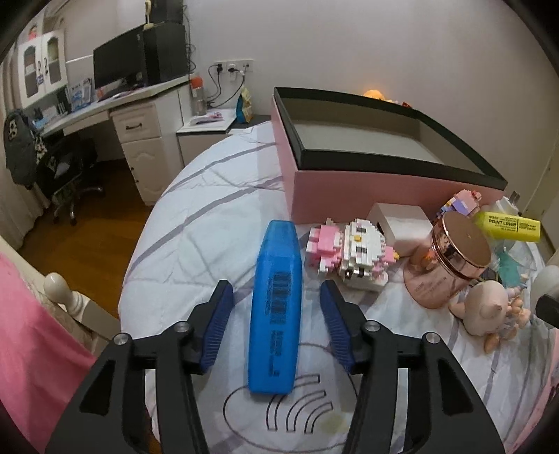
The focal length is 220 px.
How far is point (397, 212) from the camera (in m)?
0.144
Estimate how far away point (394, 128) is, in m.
0.318
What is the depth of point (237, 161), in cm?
21.7
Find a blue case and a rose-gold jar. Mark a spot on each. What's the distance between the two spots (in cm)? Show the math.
Blue case: at (278, 279), depth ≈ 9.6 cm
Rose-gold jar: at (455, 256), depth ≈ 8.3 cm
Gap in the image plane ≈ 9.4 cm
Depth gap = 9.6 − 8.3 = 1.3 cm
Distance = √(gap in the image plane² + depth gap²) = √(9.4² + 1.3²) = 9.5 cm
